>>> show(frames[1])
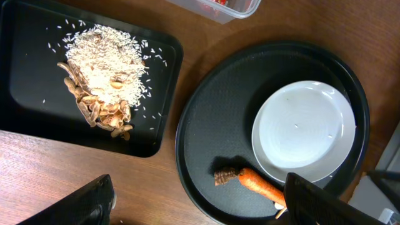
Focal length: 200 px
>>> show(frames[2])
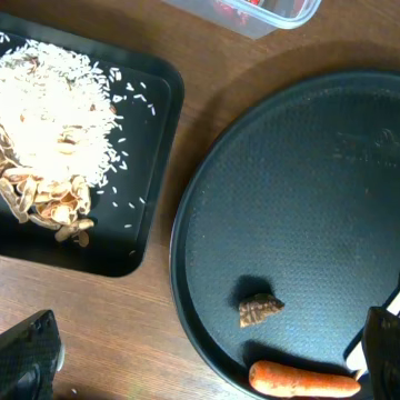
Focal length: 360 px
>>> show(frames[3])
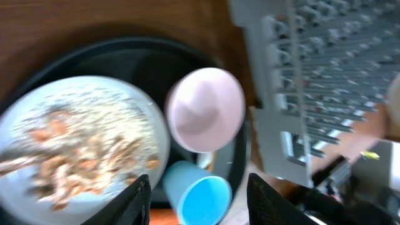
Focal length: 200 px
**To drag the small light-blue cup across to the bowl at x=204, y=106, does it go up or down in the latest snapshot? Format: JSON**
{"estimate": "up"}

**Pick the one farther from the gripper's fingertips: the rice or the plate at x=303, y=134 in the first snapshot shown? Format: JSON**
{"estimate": "plate"}

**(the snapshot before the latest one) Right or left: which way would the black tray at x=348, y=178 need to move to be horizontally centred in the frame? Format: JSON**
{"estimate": "left"}

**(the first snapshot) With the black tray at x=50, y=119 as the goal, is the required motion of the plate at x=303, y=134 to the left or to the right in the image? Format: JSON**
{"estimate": "left"}

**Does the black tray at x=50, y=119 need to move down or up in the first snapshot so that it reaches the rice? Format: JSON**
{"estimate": "up"}

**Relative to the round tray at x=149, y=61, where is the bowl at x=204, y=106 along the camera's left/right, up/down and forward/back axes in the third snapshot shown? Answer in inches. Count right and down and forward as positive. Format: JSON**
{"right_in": 3.0, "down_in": 2.3, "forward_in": 2.2}

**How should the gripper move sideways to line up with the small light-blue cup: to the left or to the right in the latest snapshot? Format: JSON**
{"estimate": "left"}

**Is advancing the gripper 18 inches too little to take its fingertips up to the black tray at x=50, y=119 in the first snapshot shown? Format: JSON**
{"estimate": false}

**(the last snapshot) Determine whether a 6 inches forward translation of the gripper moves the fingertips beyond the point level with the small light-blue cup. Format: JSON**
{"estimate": true}

